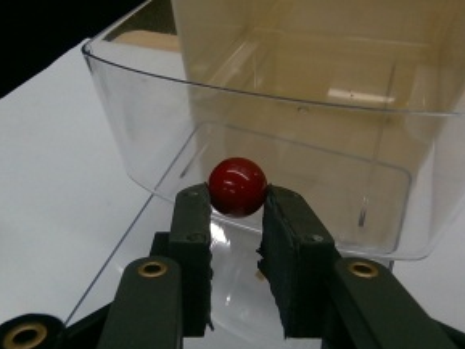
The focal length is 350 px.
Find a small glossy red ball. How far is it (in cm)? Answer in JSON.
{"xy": [235, 184], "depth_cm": 10.7}
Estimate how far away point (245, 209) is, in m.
0.11
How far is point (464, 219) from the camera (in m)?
0.24
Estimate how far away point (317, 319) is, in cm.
7.8
